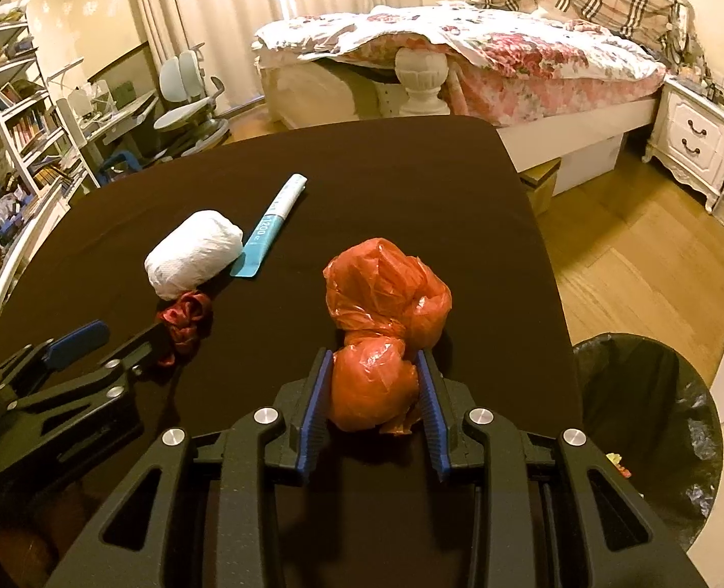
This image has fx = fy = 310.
### What is the depth value of the surface at (501, 317)?
About 5.5 inches

### Need to know the nearer one: the dark red satin ribbon at (186, 320) or the teal-and-white tube at (269, 223).
The dark red satin ribbon

### Compute the norm of the vector from the orange-red plastic bag at (386, 308) to the dark red satin ribbon at (186, 320).
About 4.6 inches

### For my depth test, please say which of the orange-red plastic bag at (386, 308) and the surface at (126, 256) is the farther object.
The surface at (126, 256)

### Estimate the real-world distance between the white crumpled wad at (192, 252) and the teal-and-white tube at (269, 223).
About 2.3 inches

### Is the white crumpled wad at (192, 252) in front of the desk at (401, 181), as seen from the camera?
Yep

### When you look at this photo, can you tell me which of the two, the surface at (573, 68) or the surface at (211, 355), is positioned farther away from the camera that took it?
The surface at (573, 68)

### Which one is less deep in the scene, the surface at (419, 26) or the surface at (278, 167)?
The surface at (278, 167)

